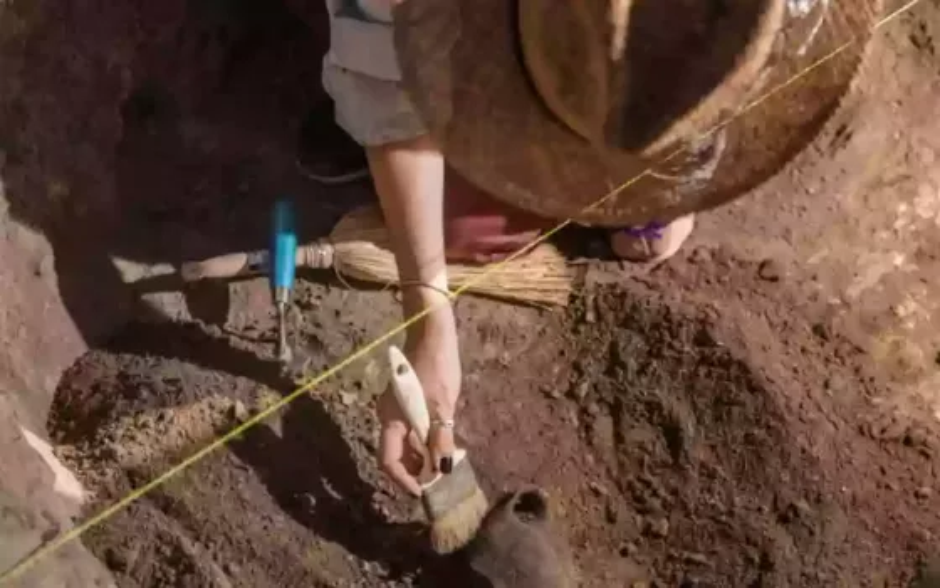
<question>Give me a length estimate for the paintbrush. Use meters. Format: JSON</question>
<answer>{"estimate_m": 0.19}</answer>
<question>The blue handled tool located at x=282, y=269 from the straw bristle broom located at x=378, y=264, distance? Use meters. Format: JSON</question>
<answer>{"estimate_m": 0.11}</answer>
<question>Tell me how wide the paintbrush is. Use meters. Format: JSON</question>
<answer>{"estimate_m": 0.05}</answer>
<question>the straw bristle broom located at x=378, y=264, width
Use meters. Format: JSON</question>
<answer>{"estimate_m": 0.08}</answer>
<question>Jaw opening for the blue handled tool? Use meters. Format: JSON</question>
<answer>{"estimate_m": 0.02}</answer>
<question>Check the length of the straw bristle broom located at x=378, y=264. Use meters. Format: JSON</question>
<answer>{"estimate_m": 0.39}</answer>
<question>Tell me the distance from the viewpoint to the blue handled tool. Use meters. Format: JSON</question>
<answer>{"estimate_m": 1.78}</answer>
